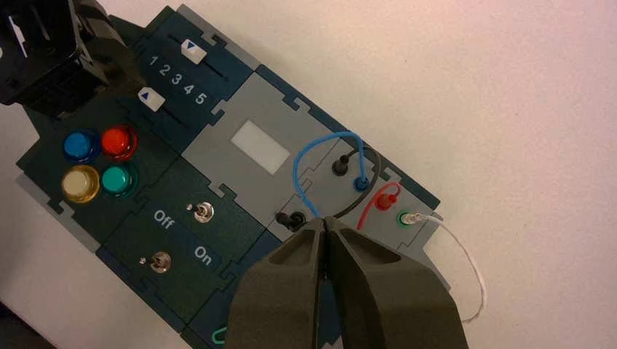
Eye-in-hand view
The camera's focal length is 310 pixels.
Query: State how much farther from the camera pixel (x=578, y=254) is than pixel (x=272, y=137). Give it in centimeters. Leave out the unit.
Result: 5.8
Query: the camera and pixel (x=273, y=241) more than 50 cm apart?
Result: no
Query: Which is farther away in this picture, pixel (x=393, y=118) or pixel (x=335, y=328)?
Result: pixel (x=393, y=118)
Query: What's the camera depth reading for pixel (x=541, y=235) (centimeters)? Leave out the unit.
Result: 33.0
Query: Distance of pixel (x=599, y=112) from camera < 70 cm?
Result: yes
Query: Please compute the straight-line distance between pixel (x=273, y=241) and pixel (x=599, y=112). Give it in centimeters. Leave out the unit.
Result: 39.3
